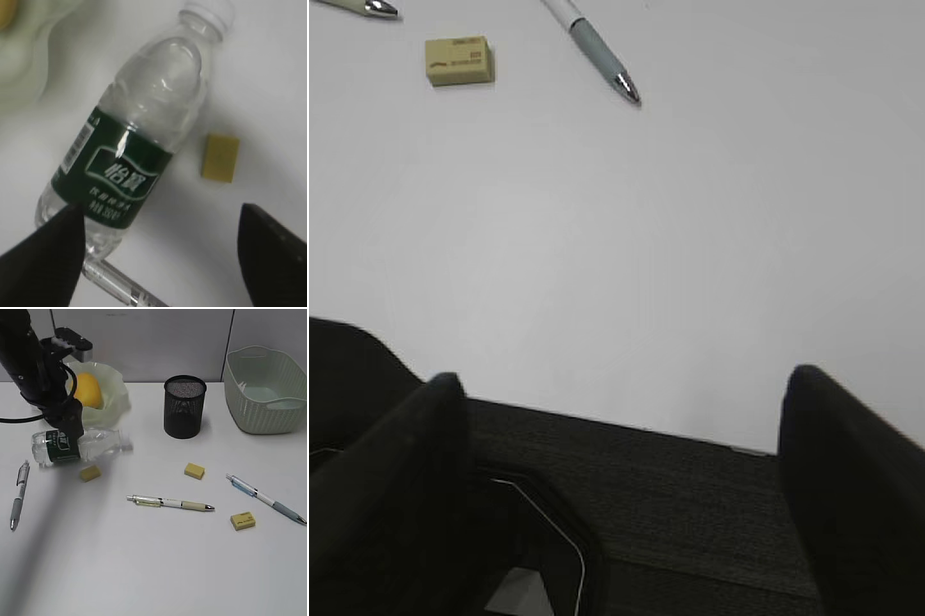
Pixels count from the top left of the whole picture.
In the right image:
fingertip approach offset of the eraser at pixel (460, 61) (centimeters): 25
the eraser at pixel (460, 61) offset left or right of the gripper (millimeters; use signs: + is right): -81
